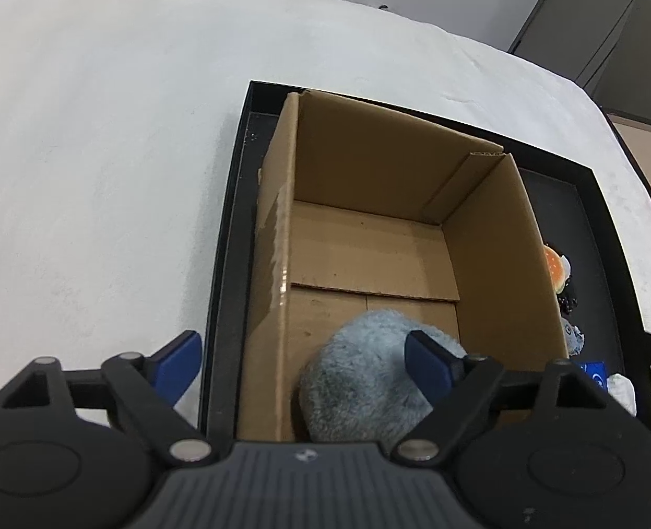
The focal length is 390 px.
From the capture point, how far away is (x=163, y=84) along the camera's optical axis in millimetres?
327

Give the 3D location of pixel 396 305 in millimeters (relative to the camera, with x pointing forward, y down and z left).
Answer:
(261, 28, -48)

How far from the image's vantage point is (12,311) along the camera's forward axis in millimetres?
194

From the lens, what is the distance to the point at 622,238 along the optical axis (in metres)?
0.407

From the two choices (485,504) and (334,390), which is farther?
(334,390)

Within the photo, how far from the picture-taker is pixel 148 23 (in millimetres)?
375

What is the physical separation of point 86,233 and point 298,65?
29.1cm

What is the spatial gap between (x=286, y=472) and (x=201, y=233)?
22.8cm

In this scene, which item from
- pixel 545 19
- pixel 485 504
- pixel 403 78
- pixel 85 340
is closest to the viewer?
pixel 485 504

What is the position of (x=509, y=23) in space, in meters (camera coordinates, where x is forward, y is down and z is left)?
(1.343, -1.052, -0.841)

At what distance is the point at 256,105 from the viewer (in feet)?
1.055

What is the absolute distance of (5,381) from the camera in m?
0.173

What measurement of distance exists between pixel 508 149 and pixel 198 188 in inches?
12.30

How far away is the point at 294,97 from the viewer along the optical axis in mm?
195

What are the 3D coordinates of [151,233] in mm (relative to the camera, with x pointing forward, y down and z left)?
(251, -21, 121)

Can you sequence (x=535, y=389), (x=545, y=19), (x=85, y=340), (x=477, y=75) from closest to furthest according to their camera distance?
(x=535, y=389)
(x=85, y=340)
(x=477, y=75)
(x=545, y=19)

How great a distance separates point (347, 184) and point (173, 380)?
0.616ft

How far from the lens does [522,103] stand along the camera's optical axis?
1.647 feet

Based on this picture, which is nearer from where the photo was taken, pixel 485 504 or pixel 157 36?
pixel 485 504

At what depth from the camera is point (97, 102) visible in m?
0.296

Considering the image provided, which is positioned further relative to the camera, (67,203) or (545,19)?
(545,19)

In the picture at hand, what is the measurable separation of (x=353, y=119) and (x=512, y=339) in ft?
0.541

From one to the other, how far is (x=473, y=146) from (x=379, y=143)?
0.062 metres
